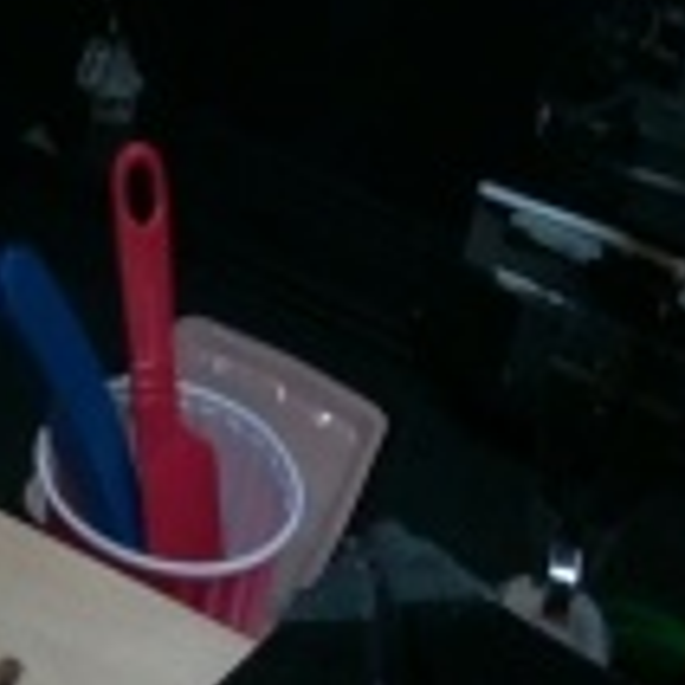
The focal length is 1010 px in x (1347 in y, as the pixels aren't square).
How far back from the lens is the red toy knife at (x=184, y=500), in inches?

approx. 15.4 inches

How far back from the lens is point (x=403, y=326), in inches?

approx. 30.3 inches

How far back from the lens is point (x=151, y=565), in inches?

approx. 13.0 inches

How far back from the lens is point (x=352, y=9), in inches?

approx. 36.3 inches

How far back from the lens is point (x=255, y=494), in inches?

approx. 16.0 inches

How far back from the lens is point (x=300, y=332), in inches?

approx. 28.4 inches

